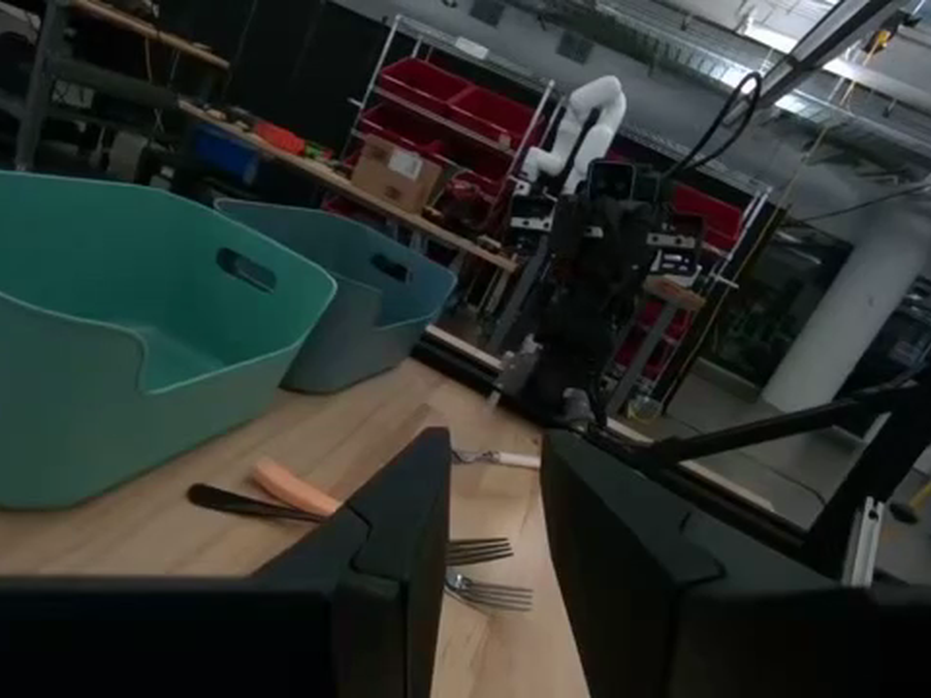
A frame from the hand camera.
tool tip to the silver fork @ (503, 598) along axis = 24 cm
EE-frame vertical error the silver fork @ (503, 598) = down 24 cm
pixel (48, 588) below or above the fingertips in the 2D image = below
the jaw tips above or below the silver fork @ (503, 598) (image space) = above
